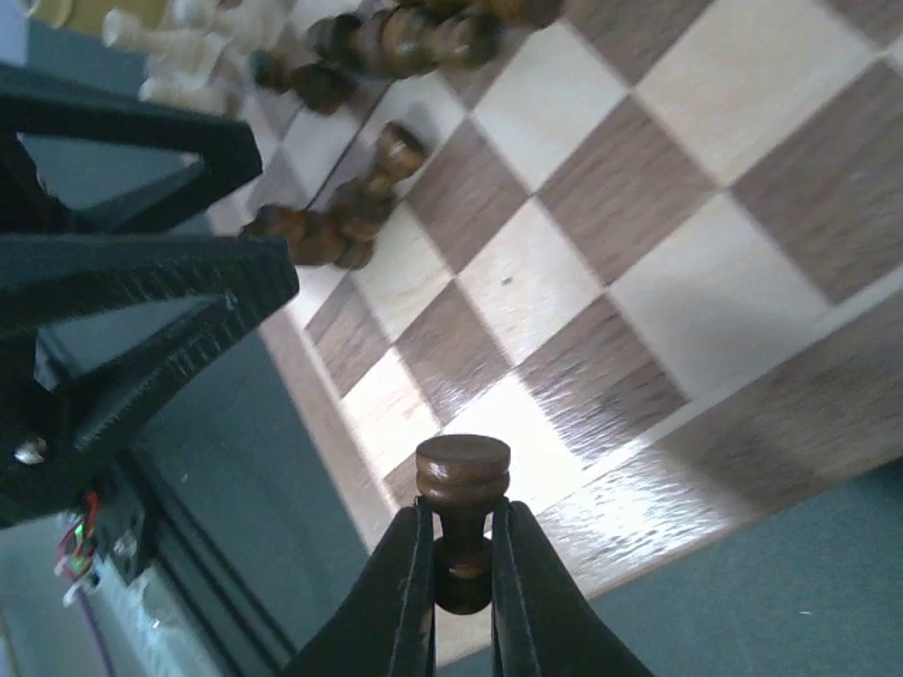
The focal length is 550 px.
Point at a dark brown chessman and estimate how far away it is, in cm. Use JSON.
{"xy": [462, 468], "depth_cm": 8.6}
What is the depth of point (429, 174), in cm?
15.2
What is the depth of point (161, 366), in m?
0.119
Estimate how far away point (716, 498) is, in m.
0.112
